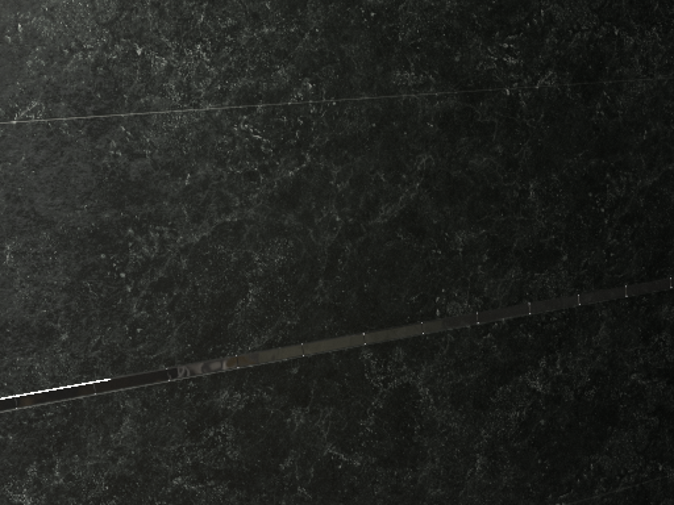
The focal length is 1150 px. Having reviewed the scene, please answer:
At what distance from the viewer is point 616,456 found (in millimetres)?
3026

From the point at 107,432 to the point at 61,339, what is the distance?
0.22m

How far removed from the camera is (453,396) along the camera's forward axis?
287 cm

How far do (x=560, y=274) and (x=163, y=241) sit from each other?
981 millimetres

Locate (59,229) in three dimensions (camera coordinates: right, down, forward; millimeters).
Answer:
(-551, -45, 2585)

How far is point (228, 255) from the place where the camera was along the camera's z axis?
8.83ft

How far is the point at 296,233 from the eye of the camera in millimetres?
2738

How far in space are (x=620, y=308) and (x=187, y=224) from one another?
114 cm

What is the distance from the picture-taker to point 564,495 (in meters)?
2.98

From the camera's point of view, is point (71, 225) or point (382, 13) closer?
point (71, 225)

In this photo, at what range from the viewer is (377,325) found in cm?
280

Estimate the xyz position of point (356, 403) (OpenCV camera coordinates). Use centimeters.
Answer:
(5, 36, 279)

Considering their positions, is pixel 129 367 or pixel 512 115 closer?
pixel 129 367

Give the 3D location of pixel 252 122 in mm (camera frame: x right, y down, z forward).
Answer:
(-179, -288, 2702)

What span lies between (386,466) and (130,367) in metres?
0.63

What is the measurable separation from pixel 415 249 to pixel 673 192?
2.54ft

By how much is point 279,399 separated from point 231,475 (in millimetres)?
198

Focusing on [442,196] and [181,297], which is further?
[442,196]

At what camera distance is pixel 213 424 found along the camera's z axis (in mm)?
2689

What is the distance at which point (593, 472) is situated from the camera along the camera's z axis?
3.00 meters

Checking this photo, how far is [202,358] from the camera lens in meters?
2.68
